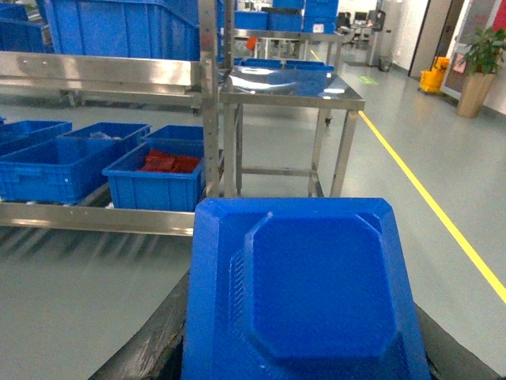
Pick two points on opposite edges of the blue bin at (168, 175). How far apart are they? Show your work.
True size ≈ 38.1 cm
Endpoints: (103, 173), (205, 177)
Size in pixels = √((205 - 103)² + (177 - 173)²) = 102 px
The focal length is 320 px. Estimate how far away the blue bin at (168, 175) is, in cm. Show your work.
Distance from the camera = focal length × true size / size in pixels = 320 × 38.1 / 102 = 119.5 cm
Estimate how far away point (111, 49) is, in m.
0.929
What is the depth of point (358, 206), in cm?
7.2
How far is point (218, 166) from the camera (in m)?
1.277
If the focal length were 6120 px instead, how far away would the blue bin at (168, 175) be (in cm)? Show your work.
Distance from the camera = focal length × true size / size in pixels = 6120 × 38.1 / 102 = 2286.0 cm
